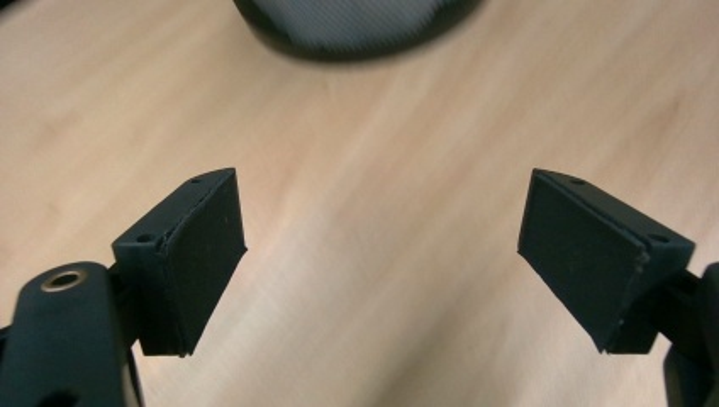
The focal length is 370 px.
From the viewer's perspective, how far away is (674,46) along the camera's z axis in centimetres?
22.6

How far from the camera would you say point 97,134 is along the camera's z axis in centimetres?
28.3

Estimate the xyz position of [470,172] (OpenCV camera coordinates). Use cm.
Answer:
(6.5, -1.9, 21.6)

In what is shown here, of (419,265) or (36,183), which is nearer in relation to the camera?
(419,265)

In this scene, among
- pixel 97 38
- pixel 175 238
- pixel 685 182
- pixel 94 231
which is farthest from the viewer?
pixel 97 38

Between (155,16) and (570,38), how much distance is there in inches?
13.36

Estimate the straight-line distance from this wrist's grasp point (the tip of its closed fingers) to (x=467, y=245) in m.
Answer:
0.110

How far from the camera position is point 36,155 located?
286mm

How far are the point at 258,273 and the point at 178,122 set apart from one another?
14.0cm

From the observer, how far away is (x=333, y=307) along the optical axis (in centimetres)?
19.9

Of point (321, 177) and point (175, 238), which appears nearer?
point (175, 238)

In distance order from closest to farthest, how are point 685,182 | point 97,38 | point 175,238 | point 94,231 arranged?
1. point 175,238
2. point 685,182
3. point 94,231
4. point 97,38

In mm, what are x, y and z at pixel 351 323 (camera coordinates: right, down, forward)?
(-4, 63, 194)

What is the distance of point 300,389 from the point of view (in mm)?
185

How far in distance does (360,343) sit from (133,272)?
0.463ft

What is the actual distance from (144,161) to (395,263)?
0.195 m

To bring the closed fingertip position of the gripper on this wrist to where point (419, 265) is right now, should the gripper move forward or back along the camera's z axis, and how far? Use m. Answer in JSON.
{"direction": "forward", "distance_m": 0.092}

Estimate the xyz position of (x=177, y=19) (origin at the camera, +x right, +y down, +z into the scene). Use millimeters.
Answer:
(-161, -162, 321)

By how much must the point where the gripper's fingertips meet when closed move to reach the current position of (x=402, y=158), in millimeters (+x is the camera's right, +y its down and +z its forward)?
(22, -23, 120)

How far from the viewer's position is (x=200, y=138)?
0.862 ft

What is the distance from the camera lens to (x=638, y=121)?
21.0cm

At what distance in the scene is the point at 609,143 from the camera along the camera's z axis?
8.16 inches

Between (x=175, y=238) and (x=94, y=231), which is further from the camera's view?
(x=94, y=231)

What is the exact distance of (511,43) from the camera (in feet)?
0.813

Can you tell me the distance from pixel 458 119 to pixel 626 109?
9.6 cm

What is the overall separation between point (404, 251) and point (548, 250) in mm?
111

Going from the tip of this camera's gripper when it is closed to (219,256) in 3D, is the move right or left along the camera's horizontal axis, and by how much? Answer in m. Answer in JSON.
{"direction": "left", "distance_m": 0.040}
